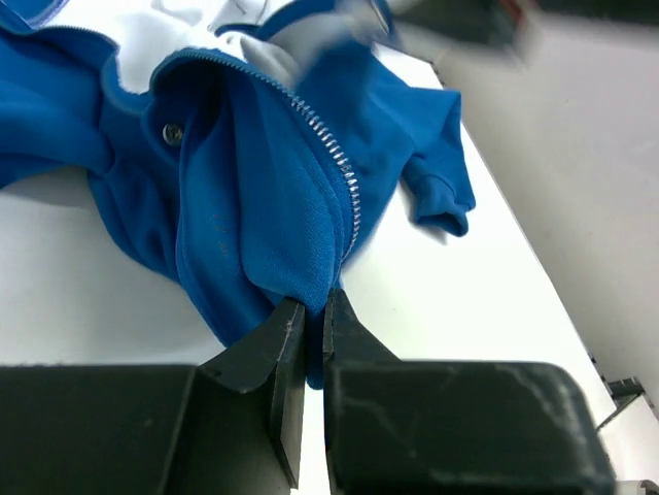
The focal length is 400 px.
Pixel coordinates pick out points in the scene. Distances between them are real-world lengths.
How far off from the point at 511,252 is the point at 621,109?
12.33 inches

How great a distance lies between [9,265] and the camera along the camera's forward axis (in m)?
0.249

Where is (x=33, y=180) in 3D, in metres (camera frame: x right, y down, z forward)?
(-0.210, -0.050, 0.279)

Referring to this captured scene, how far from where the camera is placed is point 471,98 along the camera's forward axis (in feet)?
2.845

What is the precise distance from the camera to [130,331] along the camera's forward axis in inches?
10.68

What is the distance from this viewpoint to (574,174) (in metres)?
0.731

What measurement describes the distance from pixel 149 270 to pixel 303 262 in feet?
0.691

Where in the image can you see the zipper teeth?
(335, 152)

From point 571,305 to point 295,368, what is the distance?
805mm

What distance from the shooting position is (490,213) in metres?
0.658

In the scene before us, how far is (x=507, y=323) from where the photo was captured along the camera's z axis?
53.9 cm

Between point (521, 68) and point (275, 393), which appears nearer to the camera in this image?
point (275, 393)

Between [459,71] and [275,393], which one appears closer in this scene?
[275,393]

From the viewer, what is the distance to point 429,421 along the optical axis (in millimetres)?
31

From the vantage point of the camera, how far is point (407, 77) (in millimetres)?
730

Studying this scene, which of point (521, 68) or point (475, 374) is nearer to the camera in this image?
point (475, 374)

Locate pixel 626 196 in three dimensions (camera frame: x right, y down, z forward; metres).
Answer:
(0.499, -0.096, 0.673)

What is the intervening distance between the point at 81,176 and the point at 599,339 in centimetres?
82.4
